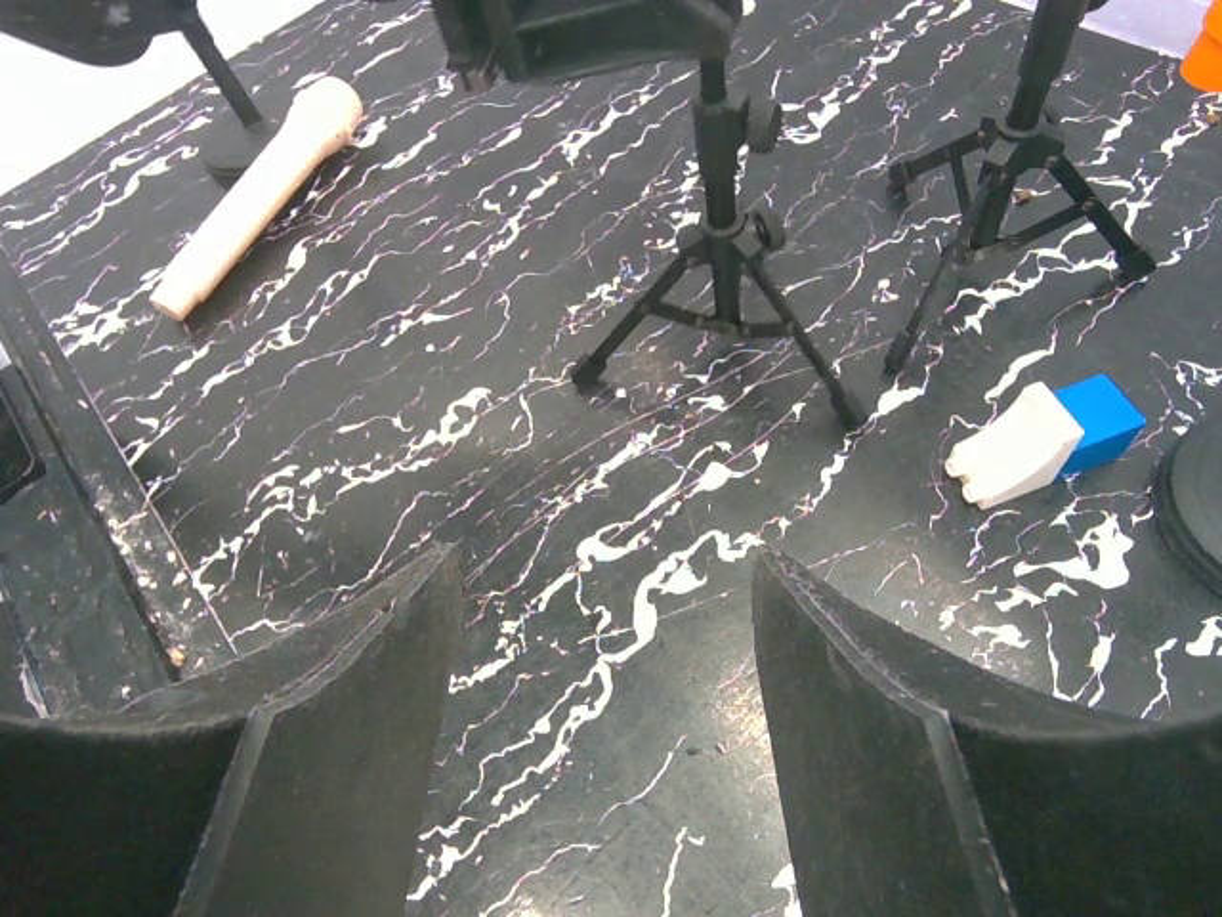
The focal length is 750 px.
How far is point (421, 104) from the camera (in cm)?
63.2
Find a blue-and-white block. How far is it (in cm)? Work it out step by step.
Position in the image: (1110, 421)
Endpoints: (1081, 382), (1108, 464)
Size in pixels = √((1108 - 1081)² + (464 - 382)²) = 86 px
Actual size ≈ 4.3 cm
Depth = focal length × actual size / size in pixels = 750 × 4.3 / 86 = 37.5 cm
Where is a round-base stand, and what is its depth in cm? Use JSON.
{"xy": [1190, 469], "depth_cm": 34.8}
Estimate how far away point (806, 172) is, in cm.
51.2
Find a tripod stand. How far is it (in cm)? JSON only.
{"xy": [732, 239], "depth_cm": 36.3}
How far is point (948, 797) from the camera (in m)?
0.063
